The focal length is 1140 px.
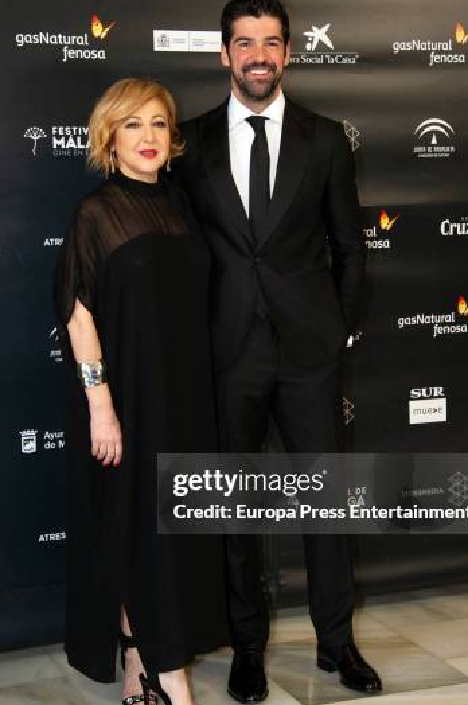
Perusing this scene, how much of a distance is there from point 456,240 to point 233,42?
4.00 ft

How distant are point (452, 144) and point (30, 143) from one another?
4.71 ft

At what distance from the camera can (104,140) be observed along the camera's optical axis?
112 inches

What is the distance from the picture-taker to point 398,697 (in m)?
3.17

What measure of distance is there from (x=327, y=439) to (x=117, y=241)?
844 mm

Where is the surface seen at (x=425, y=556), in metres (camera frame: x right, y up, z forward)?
(0.68, -0.72, 4.05)

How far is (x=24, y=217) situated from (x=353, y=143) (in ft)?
3.63

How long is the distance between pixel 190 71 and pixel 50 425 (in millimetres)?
1185

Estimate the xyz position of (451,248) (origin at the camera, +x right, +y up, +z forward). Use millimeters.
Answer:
(745, 358, 3920)

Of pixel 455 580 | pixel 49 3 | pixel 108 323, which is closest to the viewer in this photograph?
pixel 108 323

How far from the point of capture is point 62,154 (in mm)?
3456

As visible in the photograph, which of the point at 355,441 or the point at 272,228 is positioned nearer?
the point at 272,228

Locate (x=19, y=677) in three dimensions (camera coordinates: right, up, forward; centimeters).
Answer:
(-64, -97, 340)

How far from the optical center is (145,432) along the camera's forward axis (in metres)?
2.89

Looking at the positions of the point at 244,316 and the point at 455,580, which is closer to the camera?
the point at 244,316

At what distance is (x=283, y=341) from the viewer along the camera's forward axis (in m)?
3.11

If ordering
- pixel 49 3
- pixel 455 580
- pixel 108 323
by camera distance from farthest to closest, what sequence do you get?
pixel 455 580 > pixel 49 3 > pixel 108 323

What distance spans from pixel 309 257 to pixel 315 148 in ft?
0.98

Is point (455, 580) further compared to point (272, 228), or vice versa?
point (455, 580)

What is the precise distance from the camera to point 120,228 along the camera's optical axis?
2.82 metres

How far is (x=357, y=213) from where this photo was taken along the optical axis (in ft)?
10.6

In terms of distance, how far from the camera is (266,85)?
3060 mm

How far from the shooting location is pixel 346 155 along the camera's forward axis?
3.18 metres
